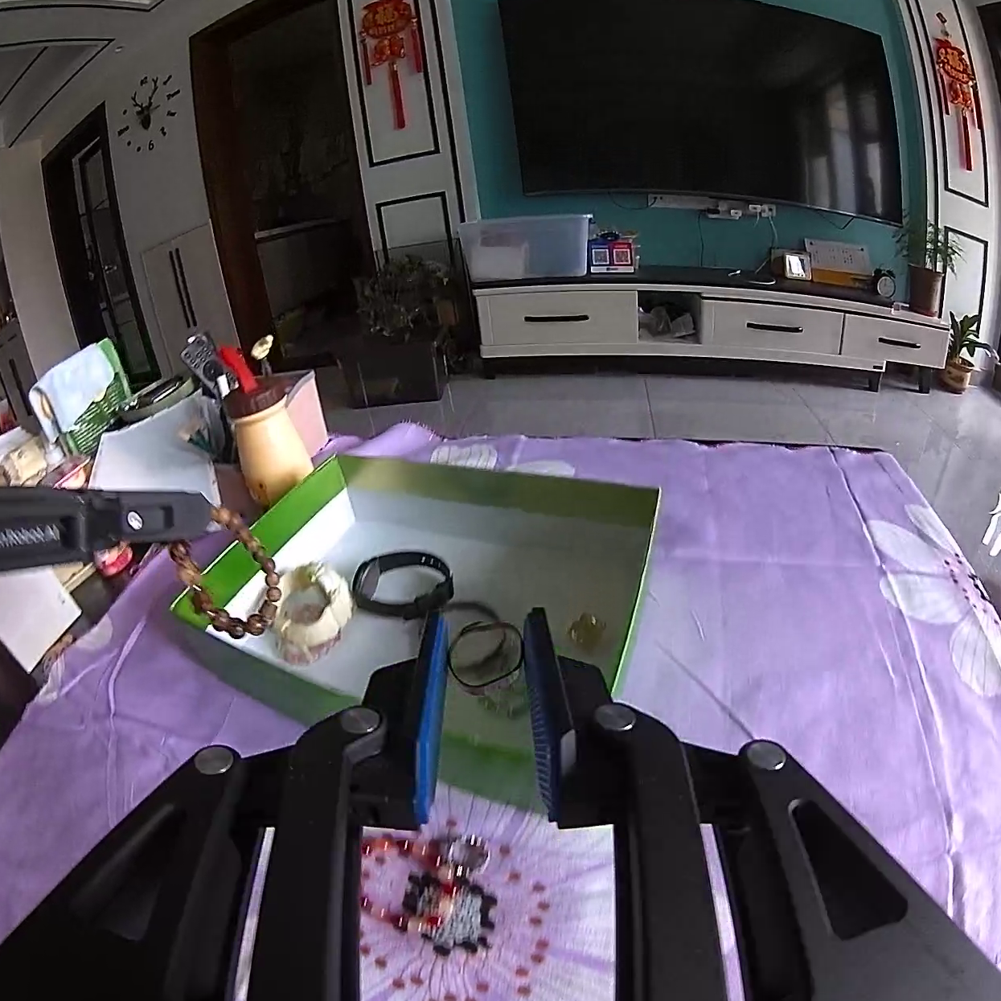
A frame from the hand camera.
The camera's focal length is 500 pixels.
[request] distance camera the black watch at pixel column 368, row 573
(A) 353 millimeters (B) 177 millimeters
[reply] A
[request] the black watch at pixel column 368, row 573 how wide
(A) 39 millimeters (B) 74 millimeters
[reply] B
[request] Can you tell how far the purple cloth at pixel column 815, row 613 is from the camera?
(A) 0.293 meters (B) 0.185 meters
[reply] A
